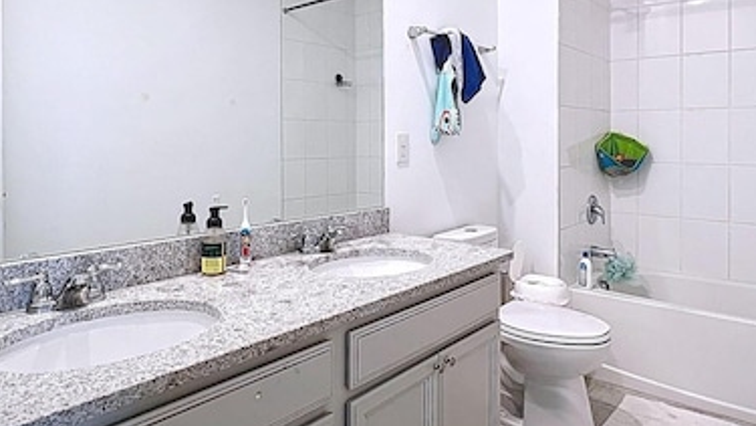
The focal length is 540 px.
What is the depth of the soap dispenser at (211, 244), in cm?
143.3
